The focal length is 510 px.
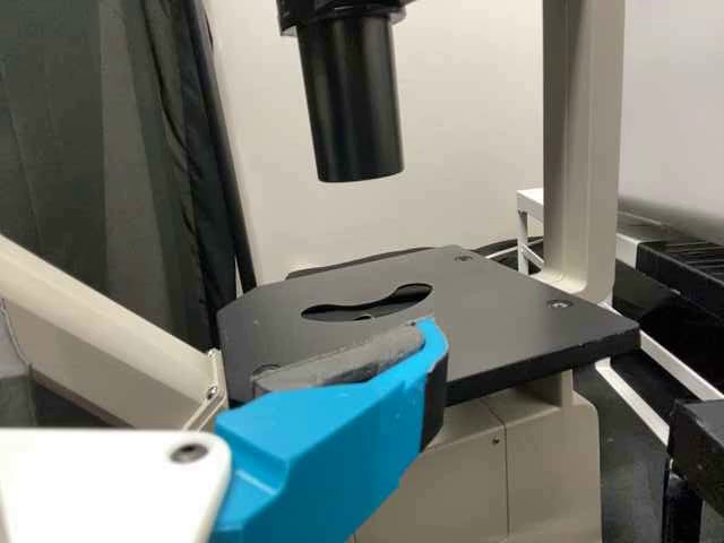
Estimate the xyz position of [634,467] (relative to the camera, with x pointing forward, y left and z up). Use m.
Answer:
(0.391, -0.211, -0.153)

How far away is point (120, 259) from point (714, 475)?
831 millimetres

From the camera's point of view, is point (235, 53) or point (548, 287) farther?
point (235, 53)

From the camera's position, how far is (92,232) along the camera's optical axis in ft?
2.586

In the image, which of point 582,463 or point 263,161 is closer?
point 582,463

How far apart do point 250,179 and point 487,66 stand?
49.6 centimetres

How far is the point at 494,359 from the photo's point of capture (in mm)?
231

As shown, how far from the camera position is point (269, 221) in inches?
40.51

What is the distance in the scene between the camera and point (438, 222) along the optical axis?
3.336 feet

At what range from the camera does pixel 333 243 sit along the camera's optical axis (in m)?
1.032

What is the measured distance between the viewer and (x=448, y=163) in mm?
983

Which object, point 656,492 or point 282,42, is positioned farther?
point 282,42

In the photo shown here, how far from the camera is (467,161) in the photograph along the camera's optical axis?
982mm

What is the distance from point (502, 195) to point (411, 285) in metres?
0.728

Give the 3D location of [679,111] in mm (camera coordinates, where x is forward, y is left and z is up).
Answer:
(358, -225, 109)

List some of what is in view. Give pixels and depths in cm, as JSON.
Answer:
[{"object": "black tube", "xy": [356, 102], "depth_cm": 23.5}]

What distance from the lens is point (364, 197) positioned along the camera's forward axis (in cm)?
100.4

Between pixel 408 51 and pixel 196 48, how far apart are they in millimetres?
402
